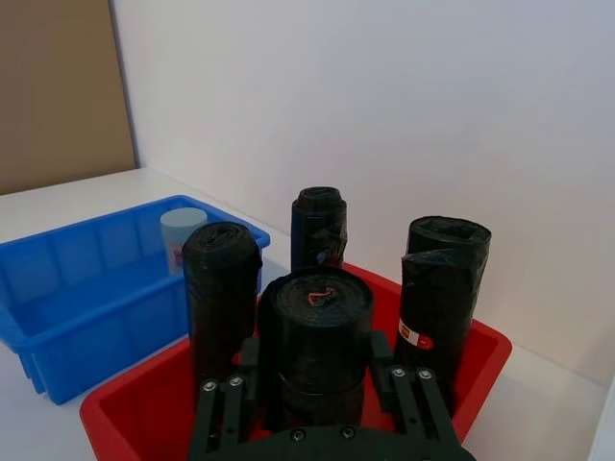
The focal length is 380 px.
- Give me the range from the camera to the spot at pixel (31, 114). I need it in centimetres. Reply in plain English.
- It's about 65.3cm away.
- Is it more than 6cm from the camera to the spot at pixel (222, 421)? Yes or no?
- Yes.
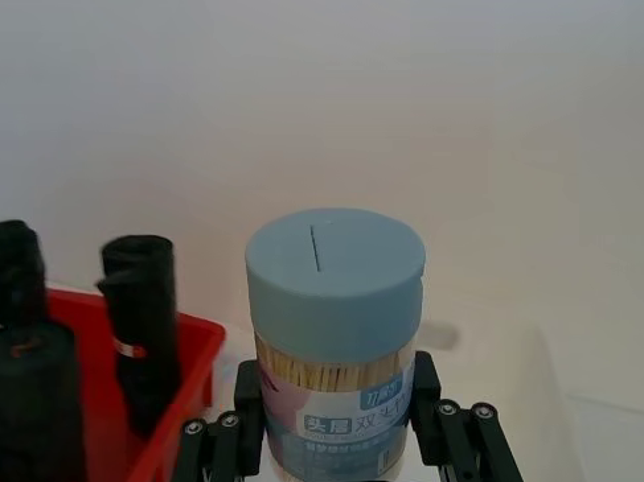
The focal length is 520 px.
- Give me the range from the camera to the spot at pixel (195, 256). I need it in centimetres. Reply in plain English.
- It's about 52.5cm away.
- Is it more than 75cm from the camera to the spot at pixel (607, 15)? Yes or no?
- No.
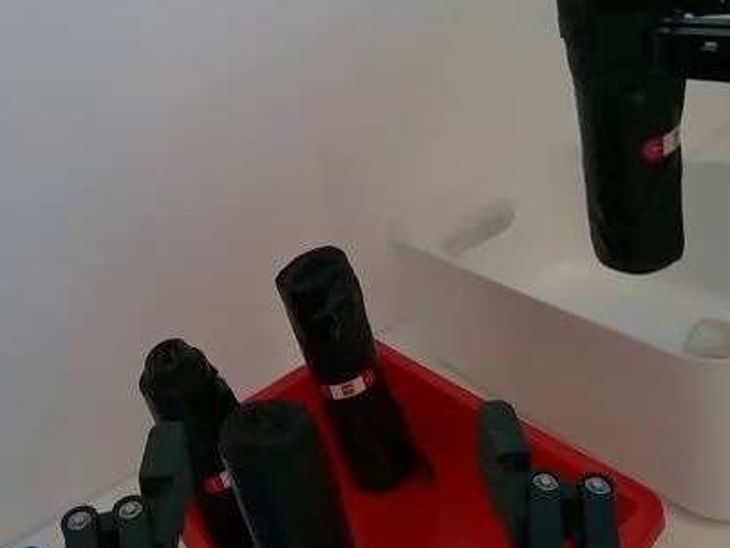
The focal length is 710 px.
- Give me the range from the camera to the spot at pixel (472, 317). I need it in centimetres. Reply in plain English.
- It's about 49.0cm away.
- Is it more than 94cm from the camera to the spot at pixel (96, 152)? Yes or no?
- No.
